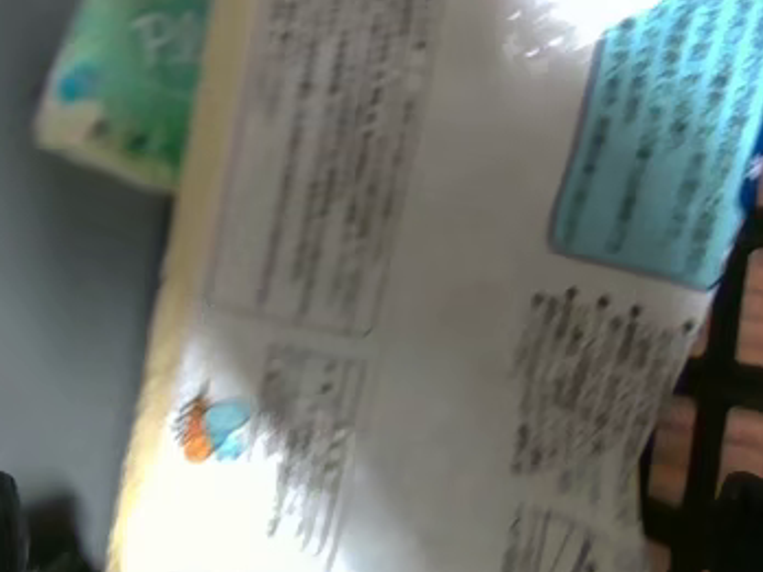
the green wipes packet relative offset (hand frame) (centimetres; use signs: + is right and up and forward)	[-5.4, 3.3, 8.8]
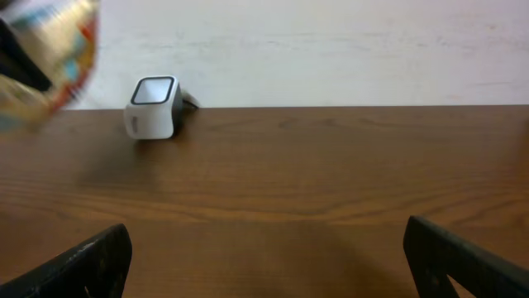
the long packet relative offset (hand frame) (centimetres; use signs: + is right and up and forward)	[-21.7, 3.6, 19.1]
